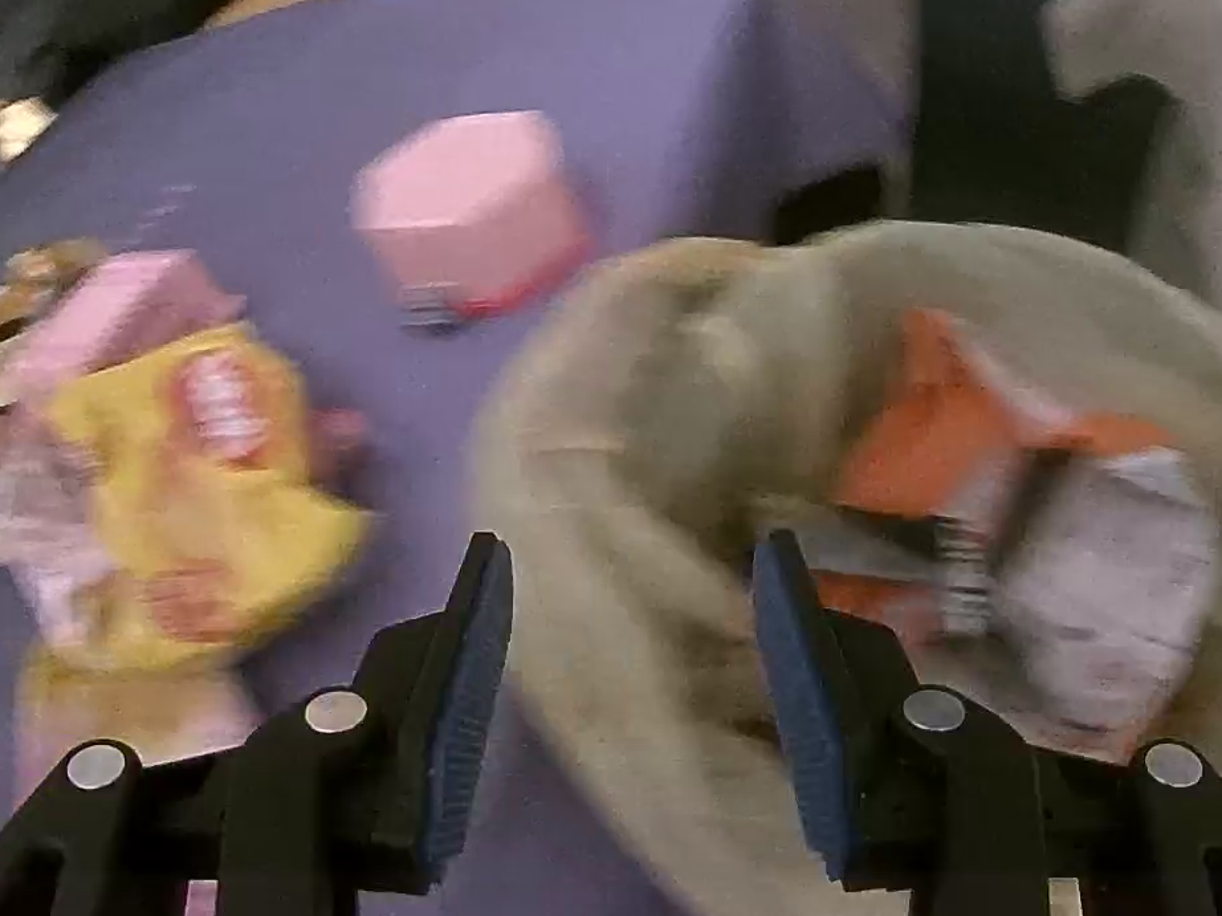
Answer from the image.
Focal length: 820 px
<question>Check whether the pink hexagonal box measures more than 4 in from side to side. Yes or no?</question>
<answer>No.</answer>
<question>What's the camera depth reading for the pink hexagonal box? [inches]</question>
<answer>8.8</answer>
